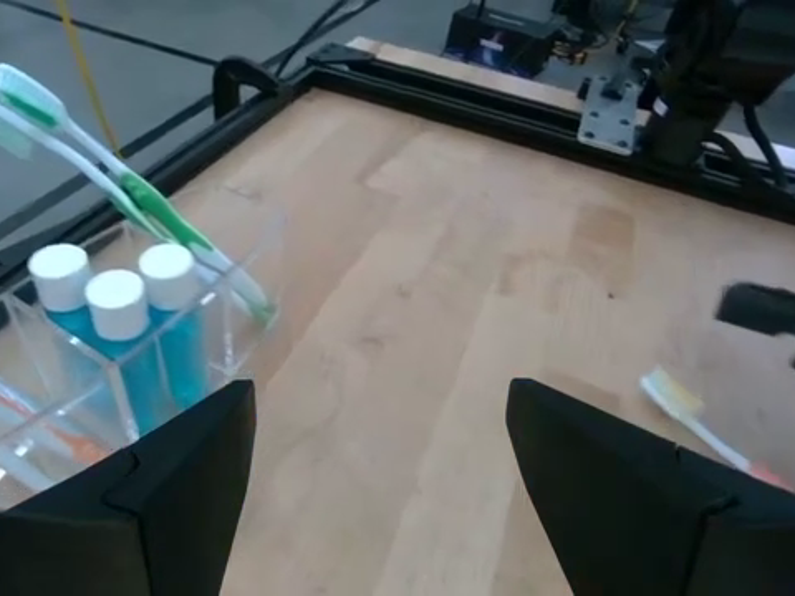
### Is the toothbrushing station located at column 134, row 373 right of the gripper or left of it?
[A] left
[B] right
A

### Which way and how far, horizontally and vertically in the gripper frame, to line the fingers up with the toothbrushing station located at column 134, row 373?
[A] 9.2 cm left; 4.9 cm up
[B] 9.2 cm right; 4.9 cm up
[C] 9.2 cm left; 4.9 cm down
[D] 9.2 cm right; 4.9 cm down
C

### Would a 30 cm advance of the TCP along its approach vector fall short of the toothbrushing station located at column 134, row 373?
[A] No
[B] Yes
A

